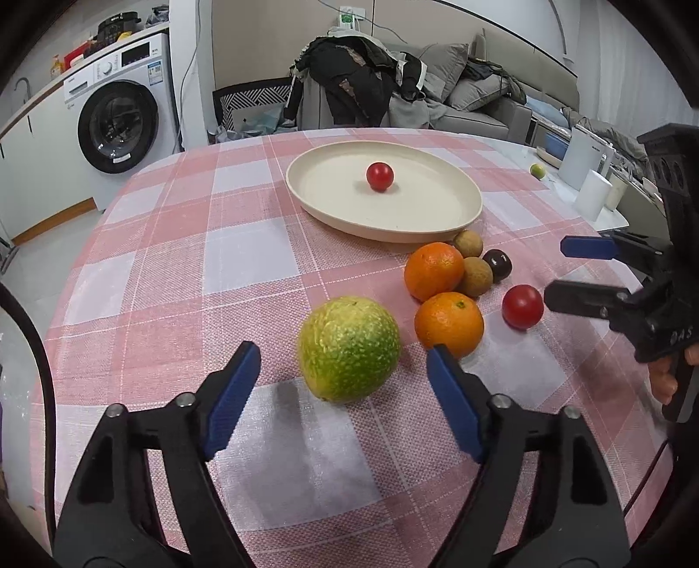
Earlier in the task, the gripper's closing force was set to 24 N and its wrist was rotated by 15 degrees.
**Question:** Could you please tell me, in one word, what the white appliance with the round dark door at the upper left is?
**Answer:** Washer

**Question:** What depth does the camera see the cream plate at (385, 230) at?
**Answer:** 22.2 cm.

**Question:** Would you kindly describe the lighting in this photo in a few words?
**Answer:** Bright, even indoor light

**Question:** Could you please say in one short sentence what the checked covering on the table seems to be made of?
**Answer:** It seems to be made of woven fabric.

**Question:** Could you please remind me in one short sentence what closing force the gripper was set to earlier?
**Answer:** The gripper's closing force was set to 24 N.

